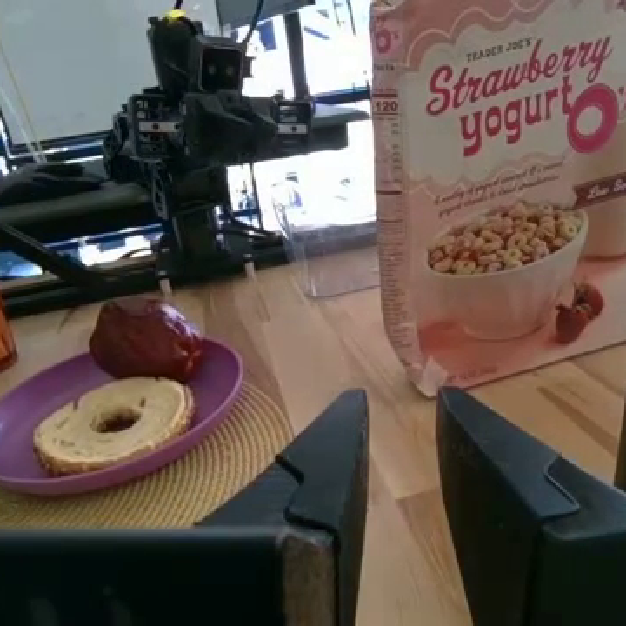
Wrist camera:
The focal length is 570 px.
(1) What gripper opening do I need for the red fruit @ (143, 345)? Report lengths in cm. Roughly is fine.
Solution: 8 centimeters
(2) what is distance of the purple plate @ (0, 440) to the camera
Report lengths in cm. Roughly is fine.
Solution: 40 centimeters
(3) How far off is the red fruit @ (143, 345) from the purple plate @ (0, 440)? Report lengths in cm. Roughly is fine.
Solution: 12 centimeters
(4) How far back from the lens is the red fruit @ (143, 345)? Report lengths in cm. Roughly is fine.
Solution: 44 centimeters
